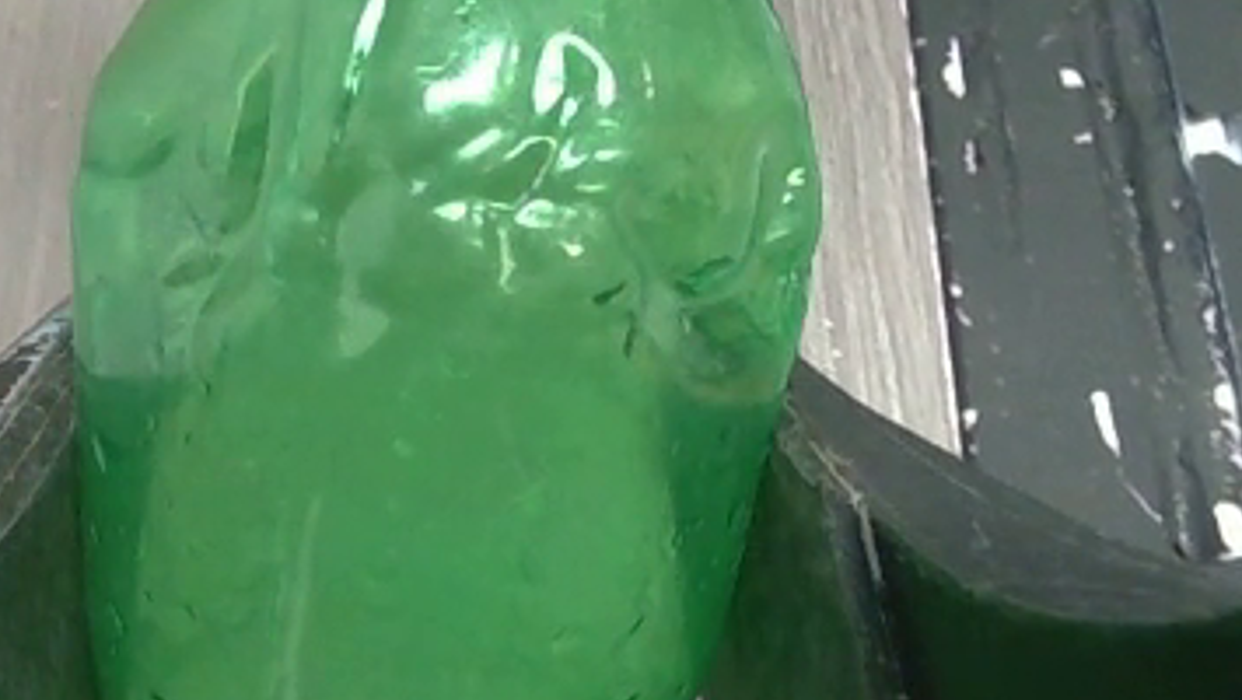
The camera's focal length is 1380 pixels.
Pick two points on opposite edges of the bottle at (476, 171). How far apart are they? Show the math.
True span ≈ 5.5 cm
Edges: (82, 171), (813, 171)
Span in the image = 813 − 82 = 731 px
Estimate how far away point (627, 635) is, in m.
0.10
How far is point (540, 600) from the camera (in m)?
0.10
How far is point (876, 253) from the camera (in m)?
0.33
